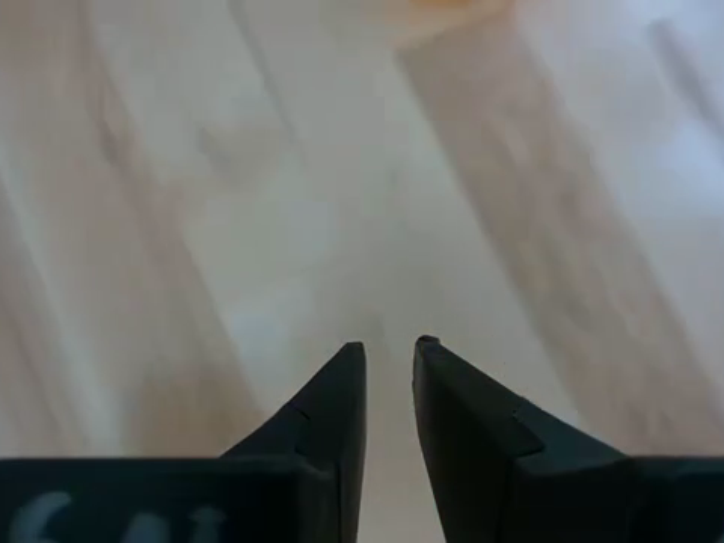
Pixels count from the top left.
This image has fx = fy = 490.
the spot at pixel 240,41 range from camera (centimetres): 16.5
the spot at pixel 607,116 to the spot at pixel 322,214 dist (centimetres): 10.8
the spot at pixel 607,116 distance from lens (centimetres): 17.7
estimated depth of the spot at pixel 554,162 (centimetres): 17.2
